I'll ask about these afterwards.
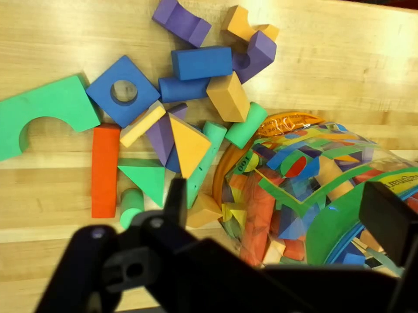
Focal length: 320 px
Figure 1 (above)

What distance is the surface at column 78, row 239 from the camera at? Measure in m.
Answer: It's 0.103 meters away.
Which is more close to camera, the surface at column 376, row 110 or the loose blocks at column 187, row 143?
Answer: The loose blocks at column 187, row 143 is closer.
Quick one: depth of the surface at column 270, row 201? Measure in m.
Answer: About 0.458 meters from the camera.
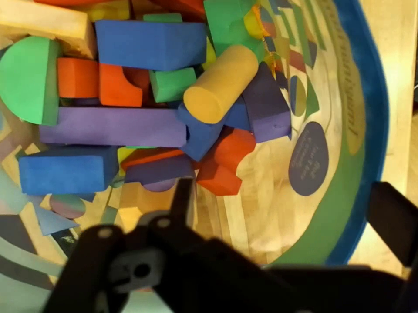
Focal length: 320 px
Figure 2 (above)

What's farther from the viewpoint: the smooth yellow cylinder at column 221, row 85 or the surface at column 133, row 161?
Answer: The surface at column 133, row 161 sits farther back.
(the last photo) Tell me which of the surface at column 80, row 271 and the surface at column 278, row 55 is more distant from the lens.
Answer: The farther one is the surface at column 278, row 55.
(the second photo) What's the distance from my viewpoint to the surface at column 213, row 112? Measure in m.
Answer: The camera is 0.275 meters from the surface at column 213, row 112.
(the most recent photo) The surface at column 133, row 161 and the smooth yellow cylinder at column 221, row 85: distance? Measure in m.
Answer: Around 0.164 meters, point to point.
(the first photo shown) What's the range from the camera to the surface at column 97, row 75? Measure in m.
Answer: I'd say 0.476 meters.
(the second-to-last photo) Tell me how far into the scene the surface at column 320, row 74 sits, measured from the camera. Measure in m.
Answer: It's 0.561 meters away.
